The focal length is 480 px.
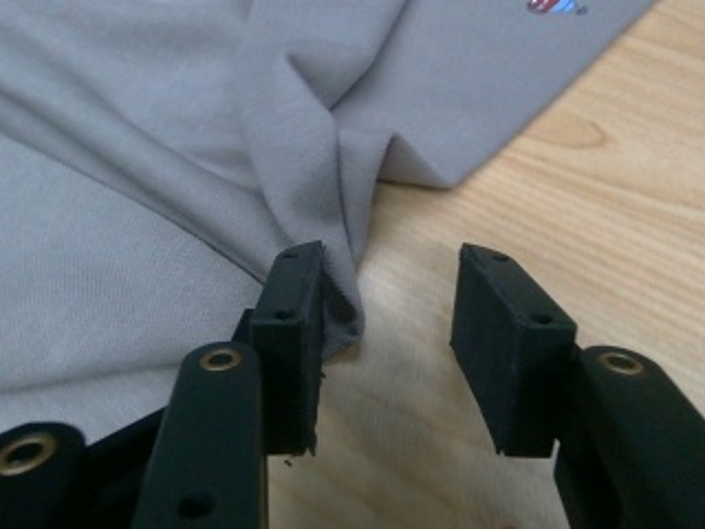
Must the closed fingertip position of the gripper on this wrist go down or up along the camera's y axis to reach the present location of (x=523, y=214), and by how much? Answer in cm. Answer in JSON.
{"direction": "up", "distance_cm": 2.0}

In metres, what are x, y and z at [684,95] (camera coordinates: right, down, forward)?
(0.105, -0.053, 0.152)

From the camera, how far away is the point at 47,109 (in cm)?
12.0

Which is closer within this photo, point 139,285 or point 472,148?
point 139,285

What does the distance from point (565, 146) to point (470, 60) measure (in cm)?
4.3

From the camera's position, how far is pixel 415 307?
0.382ft

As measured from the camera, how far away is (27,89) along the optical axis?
0.124 m

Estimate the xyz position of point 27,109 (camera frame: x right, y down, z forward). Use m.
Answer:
(-0.085, -0.041, 0.123)

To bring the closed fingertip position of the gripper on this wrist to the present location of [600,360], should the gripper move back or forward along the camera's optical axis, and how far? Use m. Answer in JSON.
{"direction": "back", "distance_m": 0.042}

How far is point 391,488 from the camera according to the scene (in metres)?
0.098

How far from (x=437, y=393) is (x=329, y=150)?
58 millimetres

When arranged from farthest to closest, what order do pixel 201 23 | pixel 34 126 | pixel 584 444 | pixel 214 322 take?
1. pixel 201 23
2. pixel 34 126
3. pixel 214 322
4. pixel 584 444

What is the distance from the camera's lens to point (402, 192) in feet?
0.434

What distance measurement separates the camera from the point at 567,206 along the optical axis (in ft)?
0.431

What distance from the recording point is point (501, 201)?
0.132 m

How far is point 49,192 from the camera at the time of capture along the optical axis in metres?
0.110

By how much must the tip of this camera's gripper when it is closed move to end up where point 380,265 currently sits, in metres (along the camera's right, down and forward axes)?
(0.000, -0.006, 0.009)

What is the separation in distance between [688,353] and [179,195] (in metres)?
0.122

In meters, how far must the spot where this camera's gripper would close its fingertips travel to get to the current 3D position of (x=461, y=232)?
0.030

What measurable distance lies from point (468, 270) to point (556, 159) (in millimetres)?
68

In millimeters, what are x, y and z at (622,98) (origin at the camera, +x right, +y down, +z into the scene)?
(85, -52, 151)

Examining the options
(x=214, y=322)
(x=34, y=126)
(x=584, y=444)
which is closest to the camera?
(x=584, y=444)

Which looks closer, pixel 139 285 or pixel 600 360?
pixel 600 360

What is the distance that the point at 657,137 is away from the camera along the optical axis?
0.471 feet

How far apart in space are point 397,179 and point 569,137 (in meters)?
0.055

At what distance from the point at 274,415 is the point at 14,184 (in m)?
0.090

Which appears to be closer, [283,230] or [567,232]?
[283,230]
